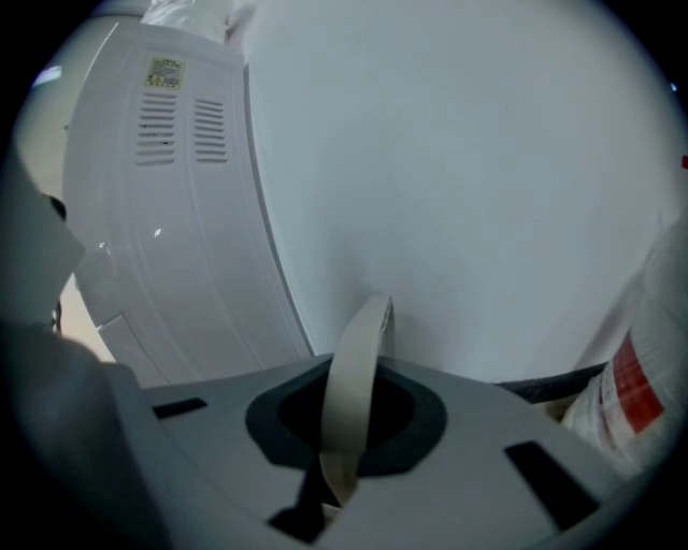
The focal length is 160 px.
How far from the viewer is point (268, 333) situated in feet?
0.874

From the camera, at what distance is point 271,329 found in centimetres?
27.3

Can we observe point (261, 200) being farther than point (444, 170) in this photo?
Yes

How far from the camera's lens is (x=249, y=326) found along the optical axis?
9.25 inches

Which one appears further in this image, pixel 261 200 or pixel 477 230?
pixel 261 200

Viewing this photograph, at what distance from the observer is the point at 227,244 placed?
0.202m

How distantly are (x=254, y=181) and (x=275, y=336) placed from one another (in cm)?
28.2

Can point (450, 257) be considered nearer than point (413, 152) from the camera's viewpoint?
No

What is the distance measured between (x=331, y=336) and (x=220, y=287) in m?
0.229

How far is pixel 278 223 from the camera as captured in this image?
26.0cm

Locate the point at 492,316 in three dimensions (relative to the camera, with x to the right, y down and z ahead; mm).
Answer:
(204, 59, 179)

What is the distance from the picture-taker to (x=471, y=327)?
7.93 inches

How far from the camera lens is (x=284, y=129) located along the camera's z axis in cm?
18.9

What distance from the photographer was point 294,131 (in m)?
0.187

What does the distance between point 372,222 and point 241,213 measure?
0.658ft

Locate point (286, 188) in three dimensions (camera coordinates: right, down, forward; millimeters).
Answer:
(-97, -135, 228)

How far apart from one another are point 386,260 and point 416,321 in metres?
0.110
